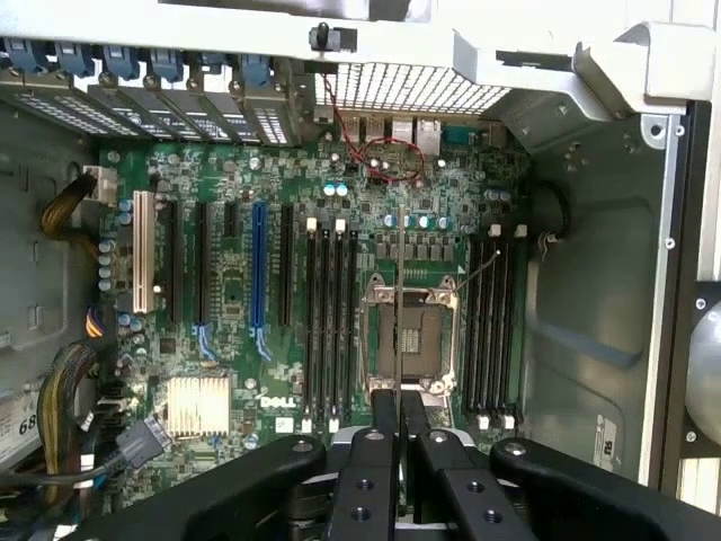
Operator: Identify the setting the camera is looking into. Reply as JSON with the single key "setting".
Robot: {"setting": "inside of an open computer case"}
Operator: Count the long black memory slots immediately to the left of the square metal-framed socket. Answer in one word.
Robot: Four
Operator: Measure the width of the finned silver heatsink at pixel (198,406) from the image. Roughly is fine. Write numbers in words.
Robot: forty-seven millimetres
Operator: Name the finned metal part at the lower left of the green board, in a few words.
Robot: a heatsink
